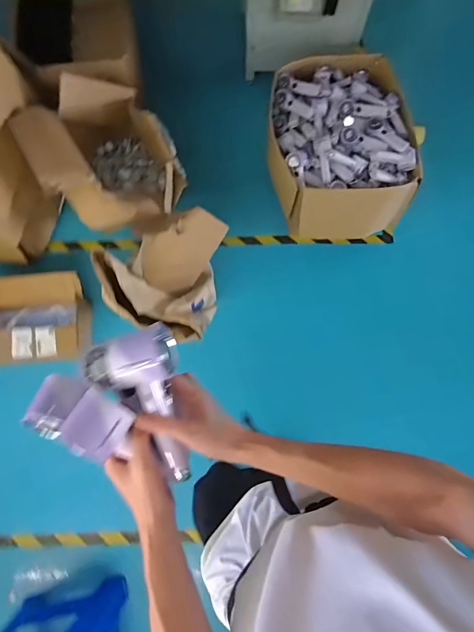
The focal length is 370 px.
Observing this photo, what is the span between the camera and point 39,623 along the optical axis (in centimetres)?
128.1

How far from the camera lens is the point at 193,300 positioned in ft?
4.733

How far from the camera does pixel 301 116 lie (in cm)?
151.6

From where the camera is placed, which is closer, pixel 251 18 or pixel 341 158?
pixel 341 158

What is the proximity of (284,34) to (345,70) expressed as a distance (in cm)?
35.0

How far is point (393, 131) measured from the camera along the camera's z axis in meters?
1.488

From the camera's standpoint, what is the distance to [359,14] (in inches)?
62.42

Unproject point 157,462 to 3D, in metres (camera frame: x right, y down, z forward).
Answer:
(-0.096, 0.178, 0.453)

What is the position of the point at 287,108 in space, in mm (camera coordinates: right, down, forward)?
(204, -843, 1527)

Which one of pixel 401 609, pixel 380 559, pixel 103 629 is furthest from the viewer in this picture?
pixel 103 629

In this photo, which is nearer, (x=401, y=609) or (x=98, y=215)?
(x=401, y=609)

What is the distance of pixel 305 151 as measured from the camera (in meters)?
1.471

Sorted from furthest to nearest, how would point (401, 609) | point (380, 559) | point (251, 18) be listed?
point (251, 18) > point (380, 559) > point (401, 609)

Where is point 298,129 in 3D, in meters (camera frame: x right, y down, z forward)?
(0.253, -0.763, 1.535)

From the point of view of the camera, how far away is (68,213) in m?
1.673

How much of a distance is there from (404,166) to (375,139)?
16.0cm

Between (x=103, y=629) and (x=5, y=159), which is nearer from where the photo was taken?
(x=103, y=629)

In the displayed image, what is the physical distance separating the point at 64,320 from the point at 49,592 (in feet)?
3.240

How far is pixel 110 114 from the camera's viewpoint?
1.508m

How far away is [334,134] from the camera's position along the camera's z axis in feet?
4.940

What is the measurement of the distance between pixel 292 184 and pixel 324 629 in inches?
56.21

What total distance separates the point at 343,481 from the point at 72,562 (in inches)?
54.66

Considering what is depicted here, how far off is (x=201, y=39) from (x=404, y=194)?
1504 millimetres
